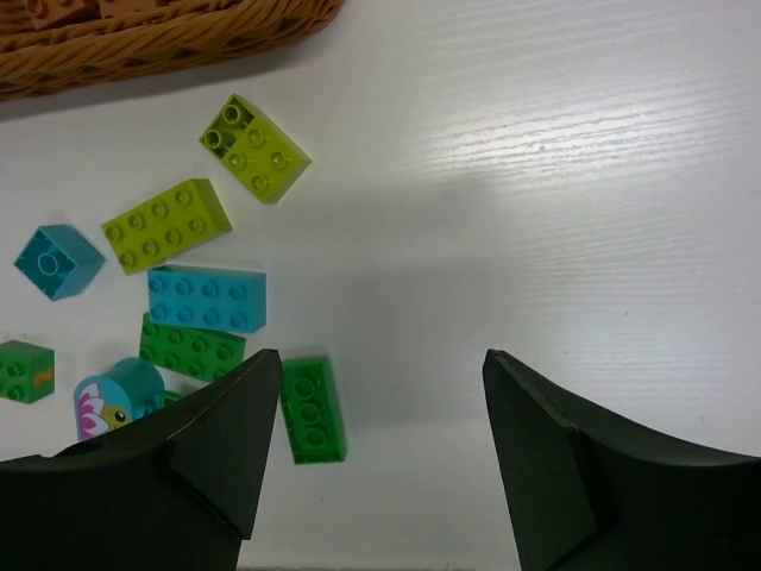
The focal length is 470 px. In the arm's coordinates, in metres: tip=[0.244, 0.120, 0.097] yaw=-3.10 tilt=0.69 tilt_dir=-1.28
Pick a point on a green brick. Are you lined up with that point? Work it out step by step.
Green brick: at (313, 408)
Going straight down, the gripper lands at: (422, 293)
Offset right in the picture: about -0.062 m
Offset up in the picture: about -0.068 m
Picture right, in the arm's axes = (cos(yaw), sin(yaw)) = (cos(-3.10), sin(-3.10)) = (-0.999, -0.042)
Picture up, in the arm's axes = (-sin(yaw), cos(yaw)) = (0.042, -0.999)
Move = offset right * picture right + offset up * picture up = -0.062 * (-0.999, -0.042) + (-0.068) * (0.042, -0.999) = (0.059, 0.071) m
New position = tip + move = (0.244, 0.120) + (0.059, 0.071) = (0.303, 0.191) m
Distance to move = sqrt(0.059^2 + 0.071^2) = 0.092 m
Lined up (within 0.02 m)? 0.092 >= 0.02, so no
